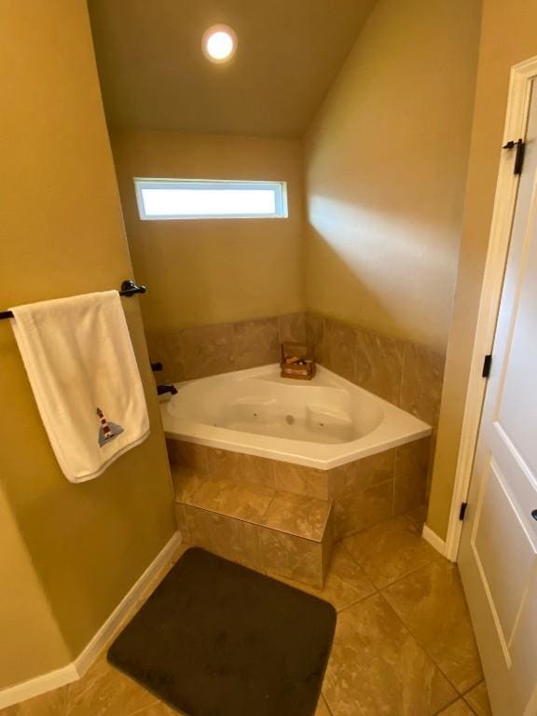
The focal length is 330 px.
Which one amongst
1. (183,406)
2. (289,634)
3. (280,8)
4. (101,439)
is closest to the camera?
(101,439)

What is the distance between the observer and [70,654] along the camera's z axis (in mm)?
1218

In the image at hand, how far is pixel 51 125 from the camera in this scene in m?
0.96

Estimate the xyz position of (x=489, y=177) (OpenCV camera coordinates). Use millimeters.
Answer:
(756, -616, 1111)

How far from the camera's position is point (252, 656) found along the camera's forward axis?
4.20 ft

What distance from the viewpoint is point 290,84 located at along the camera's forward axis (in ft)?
6.57

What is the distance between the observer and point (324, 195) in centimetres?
233

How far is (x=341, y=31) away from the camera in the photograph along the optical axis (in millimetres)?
1764

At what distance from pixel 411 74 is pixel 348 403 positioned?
1.87 metres

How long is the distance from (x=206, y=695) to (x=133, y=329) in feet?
4.50

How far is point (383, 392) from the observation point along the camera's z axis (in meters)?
2.08

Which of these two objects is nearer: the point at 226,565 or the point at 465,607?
the point at 465,607

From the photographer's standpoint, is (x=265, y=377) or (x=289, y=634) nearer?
(x=289, y=634)

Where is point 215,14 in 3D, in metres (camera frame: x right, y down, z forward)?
(-0.26, -1.68, 1.59)

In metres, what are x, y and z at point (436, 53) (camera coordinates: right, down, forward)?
(0.74, -1.33, 1.43)

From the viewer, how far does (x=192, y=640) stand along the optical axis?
135cm

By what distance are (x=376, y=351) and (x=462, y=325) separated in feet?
2.61

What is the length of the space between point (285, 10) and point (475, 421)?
7.04 feet

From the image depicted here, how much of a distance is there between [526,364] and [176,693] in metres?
1.63

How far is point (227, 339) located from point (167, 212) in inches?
40.4

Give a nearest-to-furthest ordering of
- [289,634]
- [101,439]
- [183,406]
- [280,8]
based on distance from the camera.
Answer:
1. [101,439]
2. [289,634]
3. [280,8]
4. [183,406]

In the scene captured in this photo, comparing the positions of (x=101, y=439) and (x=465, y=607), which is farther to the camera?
(x=465, y=607)

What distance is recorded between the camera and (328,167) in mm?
2234
